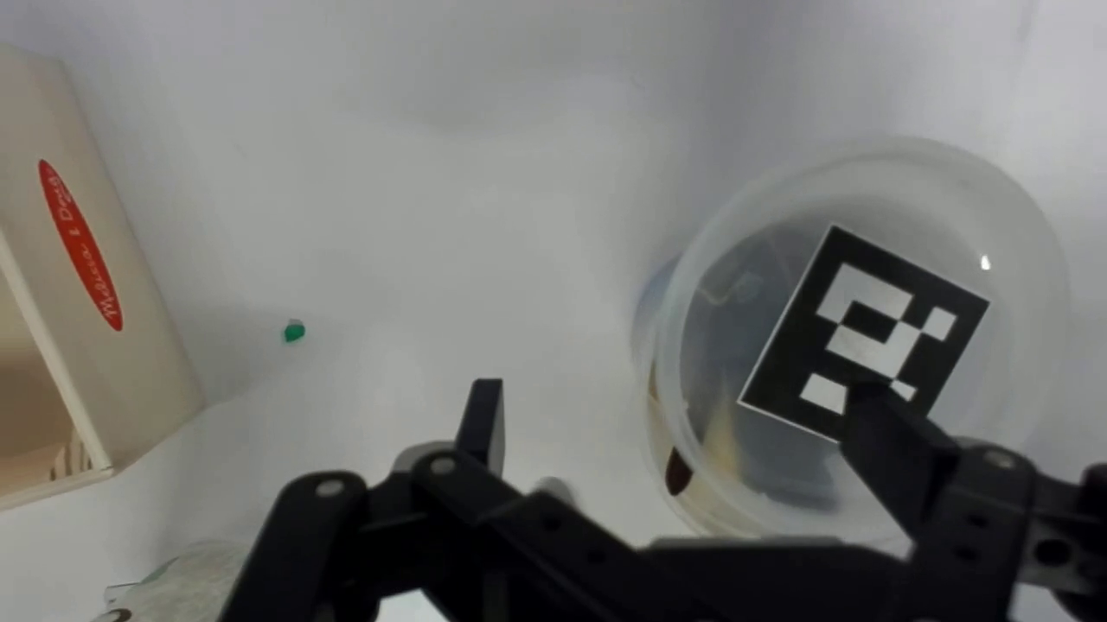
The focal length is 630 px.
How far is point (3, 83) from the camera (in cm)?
18.9
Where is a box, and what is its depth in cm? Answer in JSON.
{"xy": [98, 378], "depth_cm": 19.2}
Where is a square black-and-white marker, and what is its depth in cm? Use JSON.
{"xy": [878, 322], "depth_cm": 18.1}
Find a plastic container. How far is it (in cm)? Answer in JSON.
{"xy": [901, 191], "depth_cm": 16.7}
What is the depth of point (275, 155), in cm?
23.3
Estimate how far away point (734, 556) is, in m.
0.094
